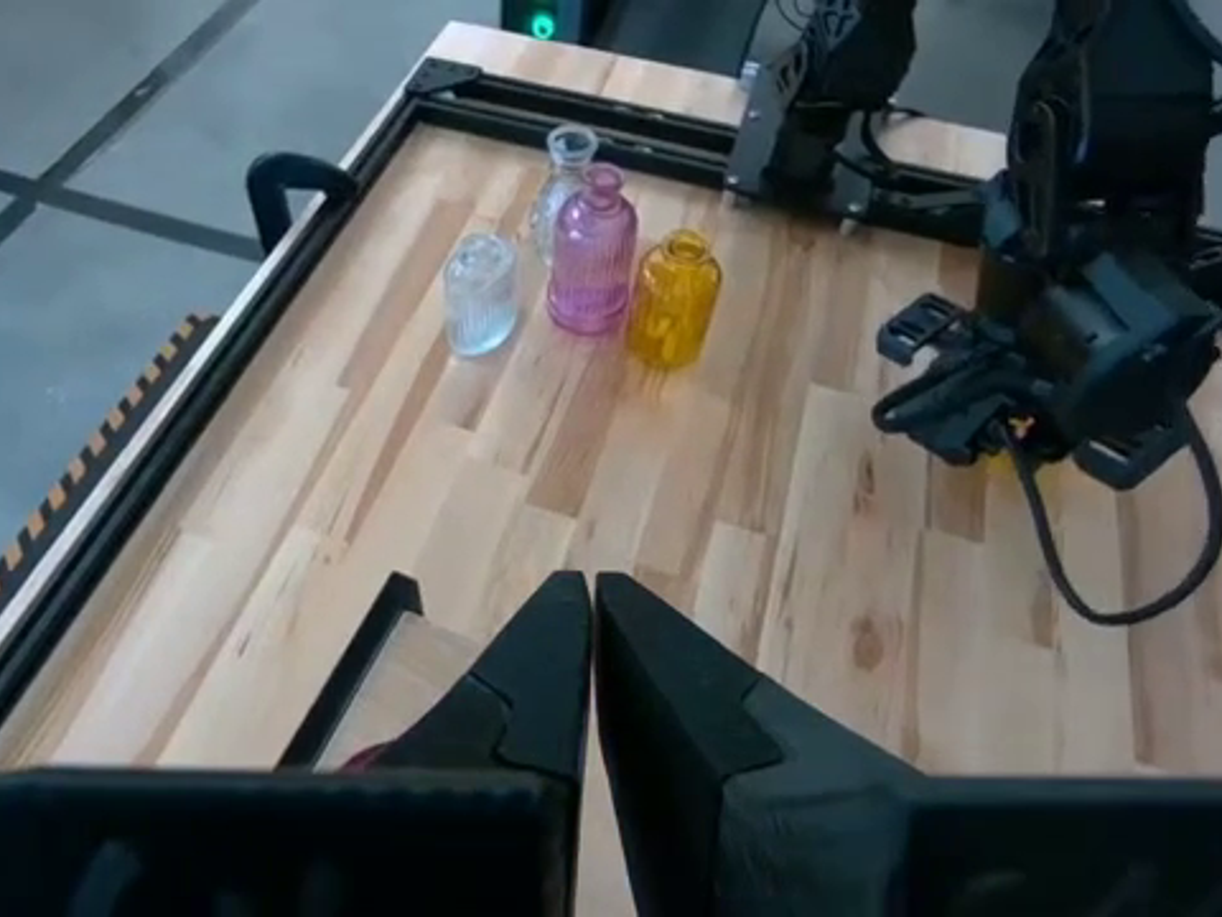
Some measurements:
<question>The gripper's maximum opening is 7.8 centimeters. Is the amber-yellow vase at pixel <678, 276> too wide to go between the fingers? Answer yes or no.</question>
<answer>No.</answer>
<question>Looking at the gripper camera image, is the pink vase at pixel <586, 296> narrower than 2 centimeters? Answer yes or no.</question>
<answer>No.</answer>
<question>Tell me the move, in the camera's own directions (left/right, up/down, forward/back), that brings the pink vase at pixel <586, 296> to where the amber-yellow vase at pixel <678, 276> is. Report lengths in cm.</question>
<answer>6.1 centimeters to the right; 0.5 centimeters up; 4.7 centimeters back.</answer>
